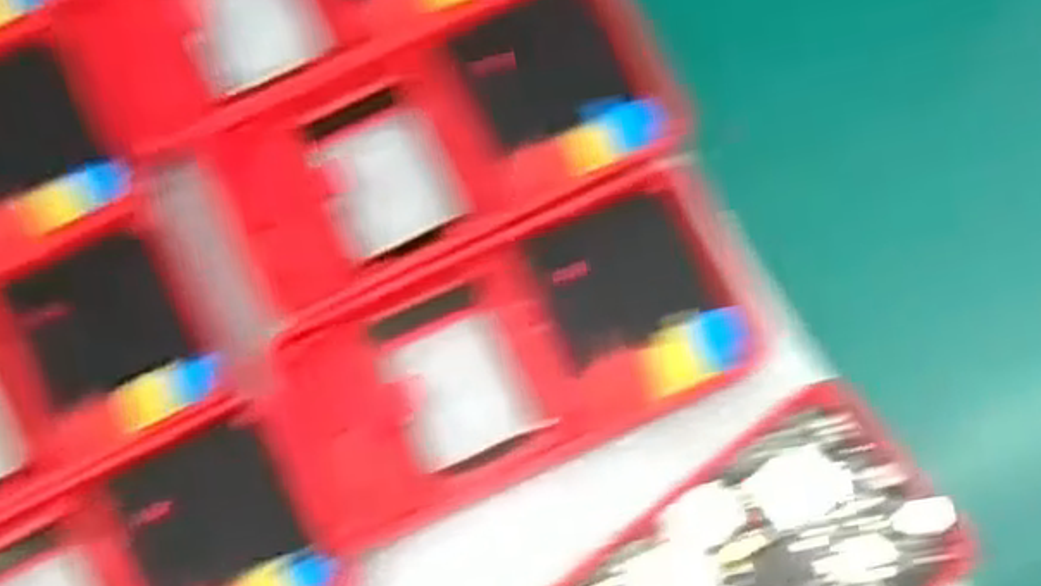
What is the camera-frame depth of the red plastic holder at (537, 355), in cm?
31.9
